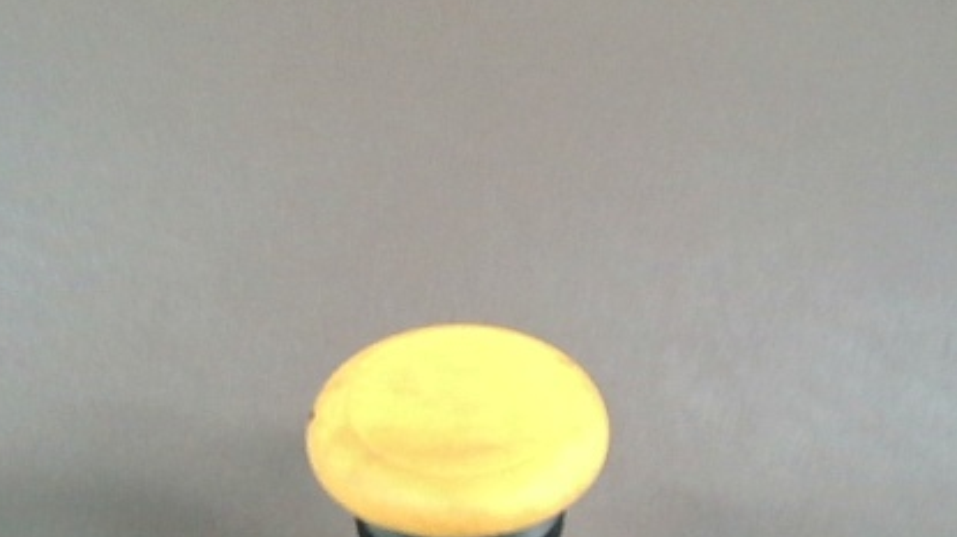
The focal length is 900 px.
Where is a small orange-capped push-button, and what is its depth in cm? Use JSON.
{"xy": [453, 432], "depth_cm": 10.9}
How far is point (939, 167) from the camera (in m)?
0.283
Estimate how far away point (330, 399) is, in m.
0.113
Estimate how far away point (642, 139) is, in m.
0.276
